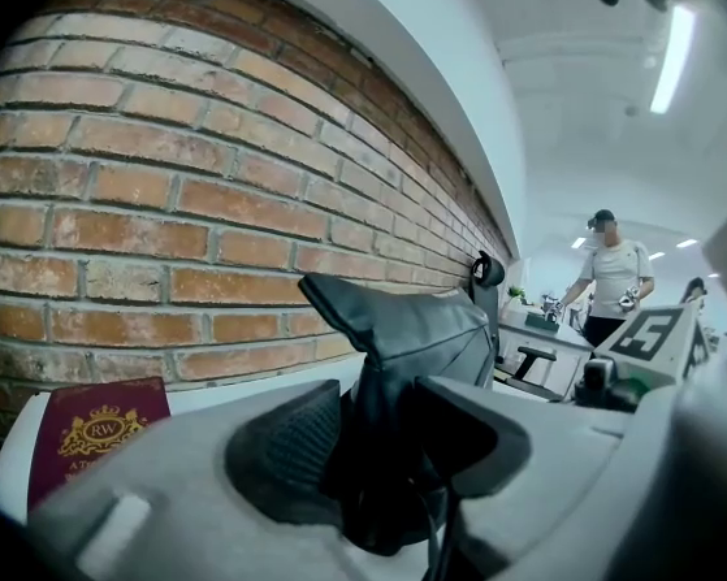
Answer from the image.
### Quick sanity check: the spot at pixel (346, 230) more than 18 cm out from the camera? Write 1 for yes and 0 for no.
1

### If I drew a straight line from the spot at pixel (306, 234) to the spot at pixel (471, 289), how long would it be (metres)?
0.703

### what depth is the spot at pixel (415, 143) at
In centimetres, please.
45.9

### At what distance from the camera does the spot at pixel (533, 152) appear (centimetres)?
170.4

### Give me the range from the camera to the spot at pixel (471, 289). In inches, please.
29.6

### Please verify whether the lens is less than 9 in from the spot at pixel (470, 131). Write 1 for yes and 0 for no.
0

